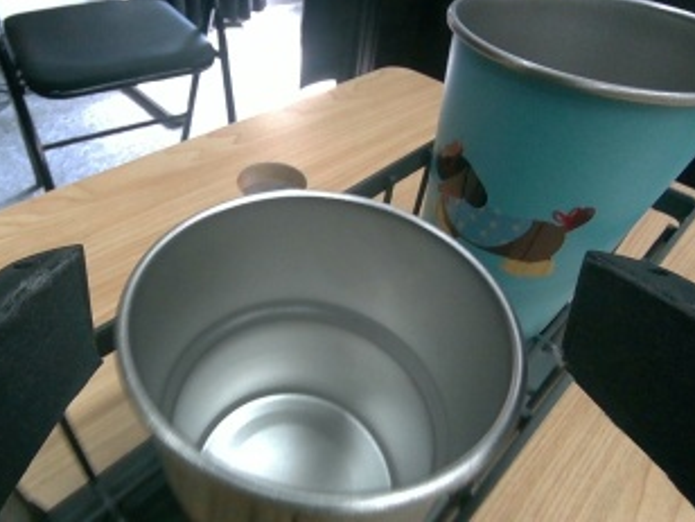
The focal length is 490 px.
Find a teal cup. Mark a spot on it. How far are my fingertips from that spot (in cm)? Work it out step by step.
Where the fingertips would meet: at (323, 283), depth ~ 11.4 cm
Teal cup: at (565, 175), depth ~ 13.3 cm
Ahead = object depth - fingertip depth = 13.3 - 11.4 = 1.9 cm
Right of the fingertips ~ 6.8 cm
Down from the fingertips ~ -2.8 cm
Distance = sqrt(ahead**2 + right**2 + down**2) = sqrt(1.9**2 + 6.8**2 + (-2.8)**2) = 7.6 cm
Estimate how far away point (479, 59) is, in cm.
13.1
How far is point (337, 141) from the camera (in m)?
0.399
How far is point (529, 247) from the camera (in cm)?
15.3
